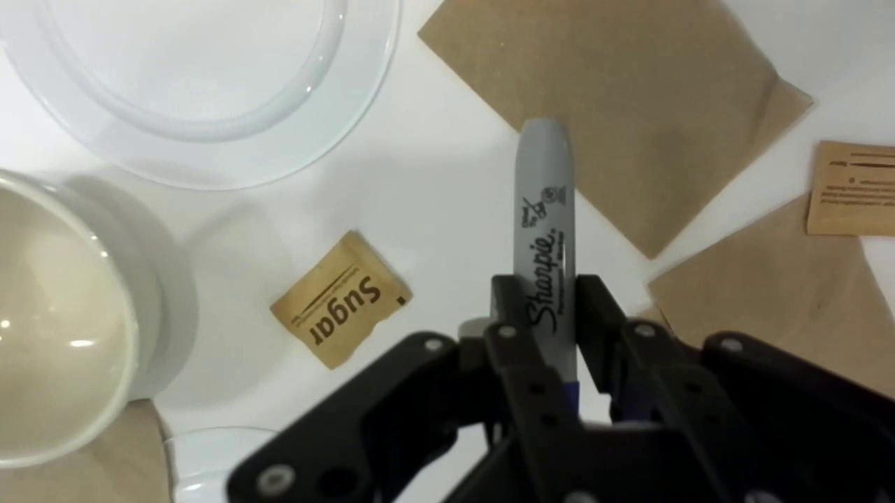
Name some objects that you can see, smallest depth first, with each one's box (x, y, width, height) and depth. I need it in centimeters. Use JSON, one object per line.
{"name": "brown paper napkin", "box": [420, 0, 391, 258], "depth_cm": 25.1}
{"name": "white cup", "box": [0, 170, 162, 298], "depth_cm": 26.0}
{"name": "brown sugar packet", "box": [807, 142, 88, 94], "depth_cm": 26.4}
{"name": "brown sugar packet", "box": [271, 231, 141, 138], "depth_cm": 26.7}
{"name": "brown paper napkin", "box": [650, 196, 245, 202], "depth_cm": 27.8}
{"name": "brown paper napkin", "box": [0, 400, 171, 103], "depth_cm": 28.3}
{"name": "clear plastic lid", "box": [165, 428, 110, 75], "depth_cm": 29.0}

